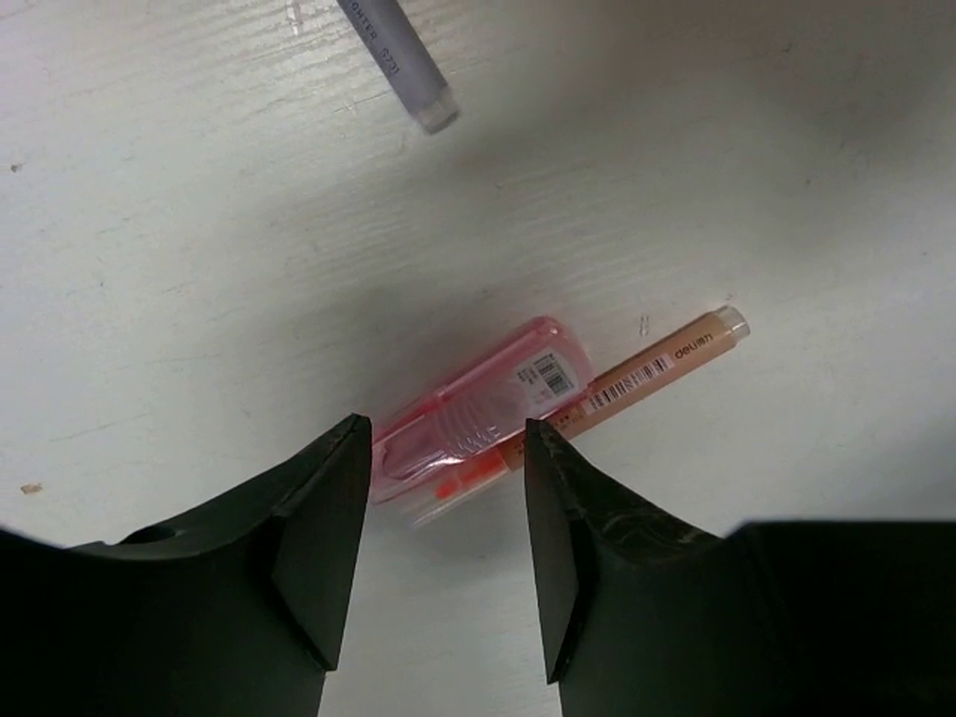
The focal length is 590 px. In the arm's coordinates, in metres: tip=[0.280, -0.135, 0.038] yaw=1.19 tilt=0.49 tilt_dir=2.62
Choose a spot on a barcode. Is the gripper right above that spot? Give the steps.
Barcode: at (662, 365)
Going straight down, the gripper lands at: (442, 388)
Error right in the image ≈ 0.066 m
Error up in the image ≈ 0.006 m
Image right, in the arm's axes = (cos(yaw), sin(yaw)) = (cos(1.19), sin(1.19)) = (0.372, 0.928)
Image up, in the arm's axes = (-sin(yaw), cos(yaw)) = (-0.928, 0.372)
Move = error right × image right + error up × image up = 0.066 × (0.372, 0.928) + 0.006 × (-0.928, 0.372) = (0.019, 0.063) m
Goal = tip + move = (0.280, -0.135) + (0.019, 0.063) = (0.299, -0.072) m
Length of the move = √(0.019² + 0.063²) = 0.066 m
Lined up (within 0.02 m)? 0.066 ≥ 0.02, so no
